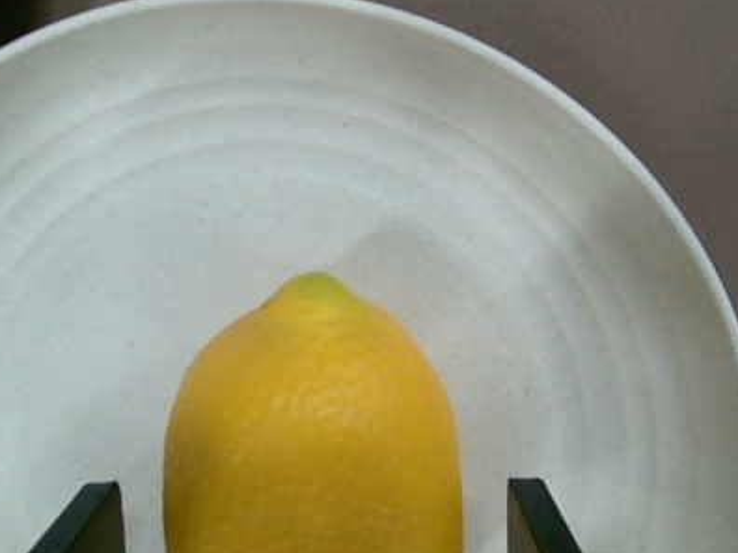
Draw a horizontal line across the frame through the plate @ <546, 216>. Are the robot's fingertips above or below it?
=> Below.
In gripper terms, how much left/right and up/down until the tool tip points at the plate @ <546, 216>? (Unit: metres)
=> 0.051 m right and 0.064 m up.
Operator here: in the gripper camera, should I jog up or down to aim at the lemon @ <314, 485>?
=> Up.
